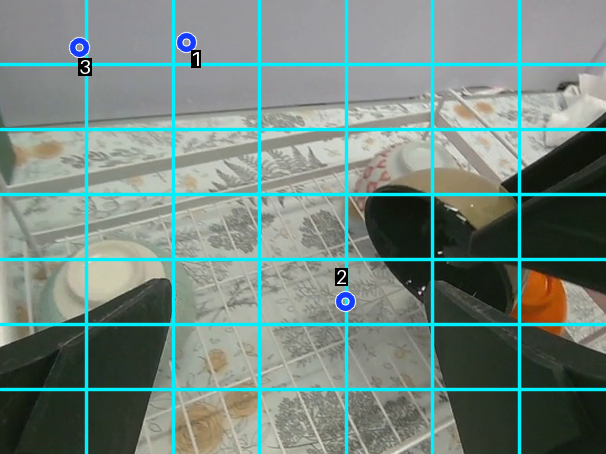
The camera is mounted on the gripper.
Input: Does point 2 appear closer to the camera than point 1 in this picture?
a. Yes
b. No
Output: a
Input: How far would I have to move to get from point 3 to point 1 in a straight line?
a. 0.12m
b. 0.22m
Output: a
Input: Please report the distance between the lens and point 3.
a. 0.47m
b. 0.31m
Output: a
